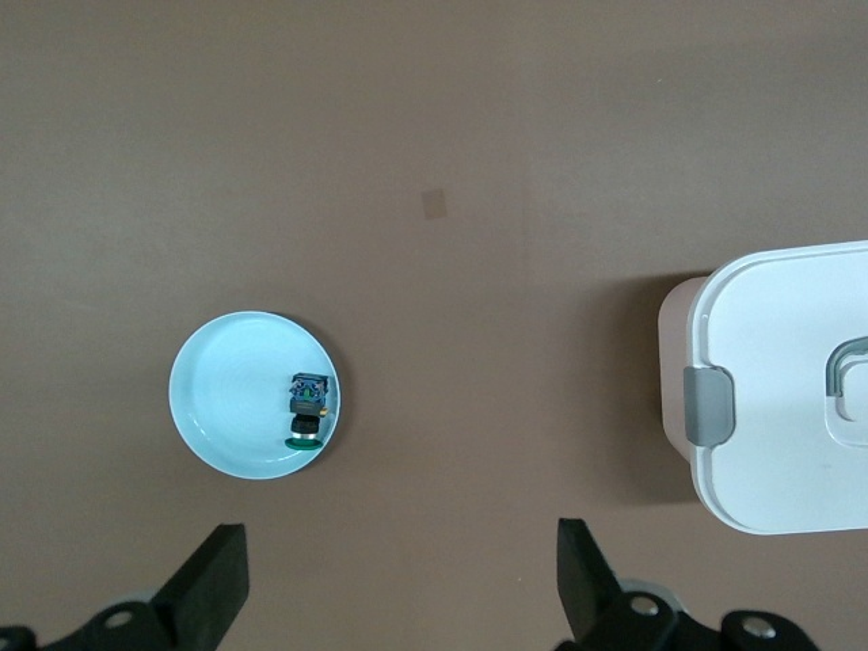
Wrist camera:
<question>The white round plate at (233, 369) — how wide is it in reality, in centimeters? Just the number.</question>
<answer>18.6</answer>
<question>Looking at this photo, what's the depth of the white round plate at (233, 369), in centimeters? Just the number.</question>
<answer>57.8</answer>
